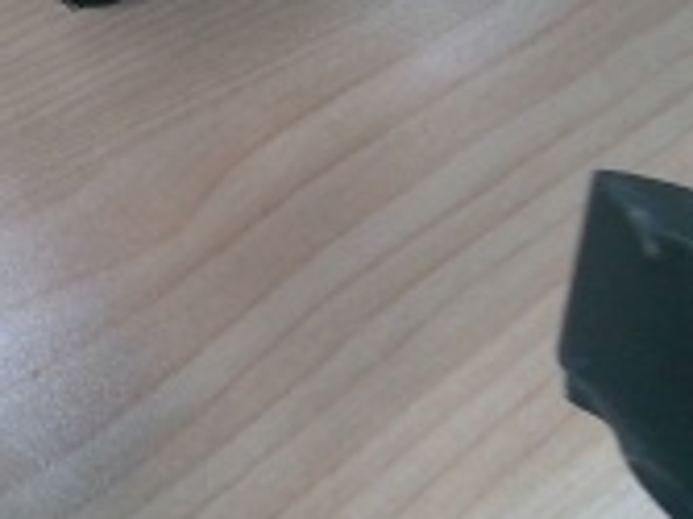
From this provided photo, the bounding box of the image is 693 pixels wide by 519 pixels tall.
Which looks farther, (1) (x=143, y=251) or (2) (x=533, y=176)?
(2) (x=533, y=176)

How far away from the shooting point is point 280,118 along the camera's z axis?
6.81 inches

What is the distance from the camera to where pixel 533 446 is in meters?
0.163

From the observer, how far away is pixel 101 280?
15.2 centimetres

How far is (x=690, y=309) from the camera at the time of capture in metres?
0.088

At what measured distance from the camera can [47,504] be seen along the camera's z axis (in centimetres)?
13.7

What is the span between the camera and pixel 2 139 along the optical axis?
156 mm

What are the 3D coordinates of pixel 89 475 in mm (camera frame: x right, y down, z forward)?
(-41, 35, 141)

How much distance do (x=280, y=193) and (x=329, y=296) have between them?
0.021 meters

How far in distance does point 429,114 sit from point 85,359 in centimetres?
8.2

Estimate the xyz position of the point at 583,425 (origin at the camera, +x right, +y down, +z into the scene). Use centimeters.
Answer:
(3.8, 2.8, 16.7)

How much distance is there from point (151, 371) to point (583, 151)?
0.094 metres

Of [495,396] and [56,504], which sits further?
[495,396]

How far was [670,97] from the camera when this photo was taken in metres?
0.197

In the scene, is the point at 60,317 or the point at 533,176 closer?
the point at 60,317

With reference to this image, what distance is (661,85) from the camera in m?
0.198

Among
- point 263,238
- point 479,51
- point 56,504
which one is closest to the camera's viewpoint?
point 56,504

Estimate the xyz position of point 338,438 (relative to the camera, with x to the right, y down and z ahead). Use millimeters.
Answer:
(-2, 30, 154)

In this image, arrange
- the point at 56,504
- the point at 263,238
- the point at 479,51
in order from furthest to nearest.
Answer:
the point at 479,51 > the point at 263,238 > the point at 56,504

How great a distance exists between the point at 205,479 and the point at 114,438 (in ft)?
0.053

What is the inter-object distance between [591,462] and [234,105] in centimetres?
8.8

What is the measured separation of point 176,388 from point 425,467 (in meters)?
0.043

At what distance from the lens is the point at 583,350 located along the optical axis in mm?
103
